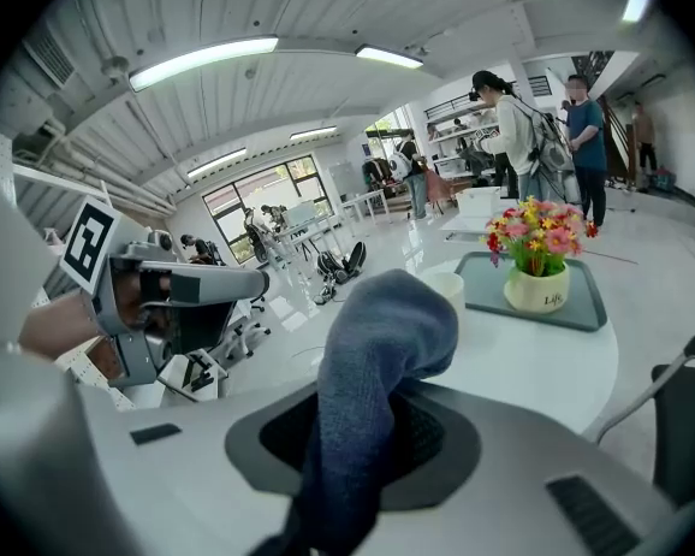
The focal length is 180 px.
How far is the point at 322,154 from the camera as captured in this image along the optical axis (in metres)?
4.602

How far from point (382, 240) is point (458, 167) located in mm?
2140

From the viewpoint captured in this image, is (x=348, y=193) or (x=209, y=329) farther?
(x=348, y=193)

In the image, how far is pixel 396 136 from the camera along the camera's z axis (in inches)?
166.40

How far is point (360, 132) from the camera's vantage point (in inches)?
166.56

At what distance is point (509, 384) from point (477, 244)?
131.3 centimetres

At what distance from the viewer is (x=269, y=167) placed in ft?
13.658

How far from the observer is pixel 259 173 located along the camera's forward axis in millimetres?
4072

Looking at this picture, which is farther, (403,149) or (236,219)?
(236,219)

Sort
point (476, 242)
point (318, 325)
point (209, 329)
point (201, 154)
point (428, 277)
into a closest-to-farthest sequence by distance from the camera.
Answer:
1. point (209, 329)
2. point (428, 277)
3. point (476, 242)
4. point (318, 325)
5. point (201, 154)

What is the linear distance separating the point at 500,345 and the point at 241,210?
16.623 feet

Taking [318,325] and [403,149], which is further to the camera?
[403,149]

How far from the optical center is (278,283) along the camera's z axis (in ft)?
9.462

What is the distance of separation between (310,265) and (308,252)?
367 mm

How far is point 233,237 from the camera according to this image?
4028 millimetres

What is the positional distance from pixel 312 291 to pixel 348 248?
1.107m

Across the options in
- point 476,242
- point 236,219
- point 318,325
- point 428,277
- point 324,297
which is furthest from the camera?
point 236,219

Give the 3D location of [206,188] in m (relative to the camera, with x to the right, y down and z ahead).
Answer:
(-3.311, -2.125, 3.436)

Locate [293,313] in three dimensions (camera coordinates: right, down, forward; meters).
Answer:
(-0.584, 0.384, 1.916)

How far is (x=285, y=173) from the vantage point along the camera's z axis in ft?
14.487

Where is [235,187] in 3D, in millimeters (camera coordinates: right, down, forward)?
(-2743, -2233, 3816)

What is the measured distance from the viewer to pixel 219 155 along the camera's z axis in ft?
8.883

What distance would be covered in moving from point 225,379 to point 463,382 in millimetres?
1850
